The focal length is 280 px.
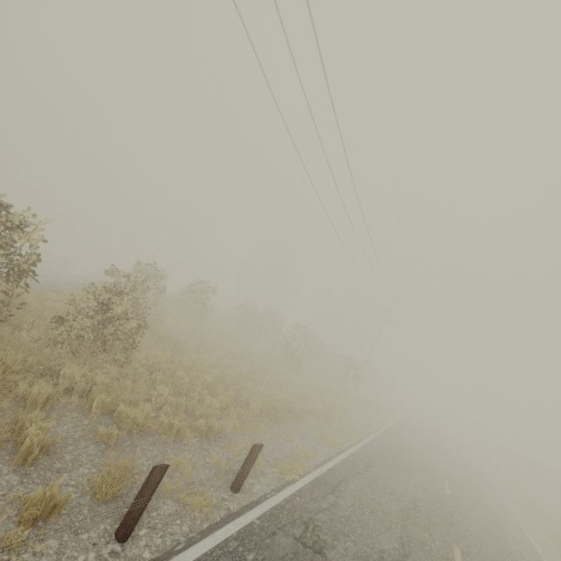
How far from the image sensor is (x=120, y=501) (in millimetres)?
4141

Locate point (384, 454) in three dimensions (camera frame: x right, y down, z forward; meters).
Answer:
(4.72, 7.90, 12.73)

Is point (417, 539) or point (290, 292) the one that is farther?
point (290, 292)

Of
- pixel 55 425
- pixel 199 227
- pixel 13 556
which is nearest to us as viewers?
pixel 13 556

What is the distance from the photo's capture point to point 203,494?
5.12 m

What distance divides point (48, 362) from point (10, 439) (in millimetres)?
2203

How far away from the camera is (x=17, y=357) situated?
5.29m

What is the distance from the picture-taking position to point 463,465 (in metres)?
20.3

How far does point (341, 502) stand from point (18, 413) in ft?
23.0

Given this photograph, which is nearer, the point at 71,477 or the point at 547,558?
the point at 71,477

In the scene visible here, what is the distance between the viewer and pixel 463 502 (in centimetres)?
1192

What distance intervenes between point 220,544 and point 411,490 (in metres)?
8.95

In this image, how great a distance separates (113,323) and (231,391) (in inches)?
182

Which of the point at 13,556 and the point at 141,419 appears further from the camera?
the point at 141,419

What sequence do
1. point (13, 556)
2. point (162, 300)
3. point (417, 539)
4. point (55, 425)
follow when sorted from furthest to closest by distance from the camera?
1. point (162, 300)
2. point (417, 539)
3. point (55, 425)
4. point (13, 556)

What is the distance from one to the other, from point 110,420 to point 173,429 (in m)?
1.28

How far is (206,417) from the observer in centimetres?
748

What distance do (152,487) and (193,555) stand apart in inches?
44.1

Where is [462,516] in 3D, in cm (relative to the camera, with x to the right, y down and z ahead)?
(665, 863, 1025)

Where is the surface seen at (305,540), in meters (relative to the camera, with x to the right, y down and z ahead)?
(0.45, 4.69, 5.06)

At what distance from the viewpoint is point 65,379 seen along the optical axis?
19.2ft
